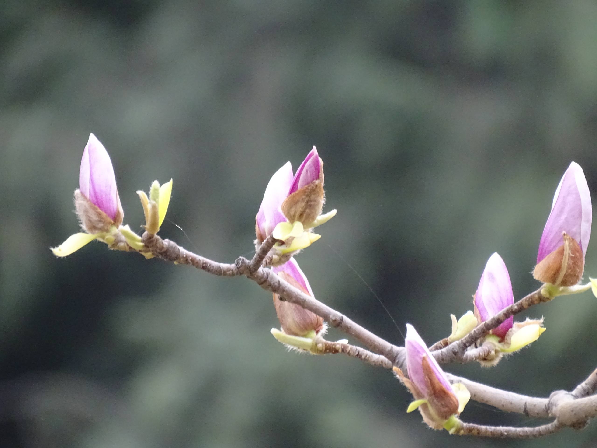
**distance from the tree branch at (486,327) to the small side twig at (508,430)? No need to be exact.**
5 cm

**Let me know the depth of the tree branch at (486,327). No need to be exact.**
53 cm

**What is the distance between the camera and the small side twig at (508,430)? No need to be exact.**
51 cm

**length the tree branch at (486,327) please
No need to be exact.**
7 cm

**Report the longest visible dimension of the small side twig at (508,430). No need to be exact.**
6 cm

